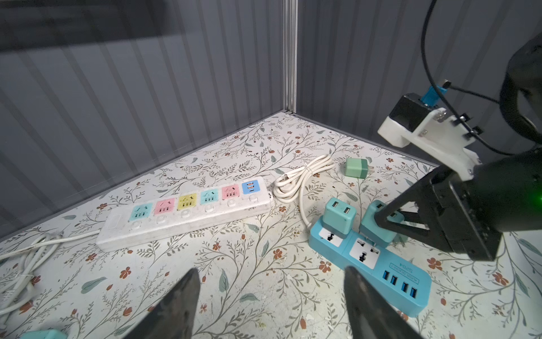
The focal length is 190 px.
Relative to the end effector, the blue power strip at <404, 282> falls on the right.
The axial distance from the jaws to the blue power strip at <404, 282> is 9 centimeters.
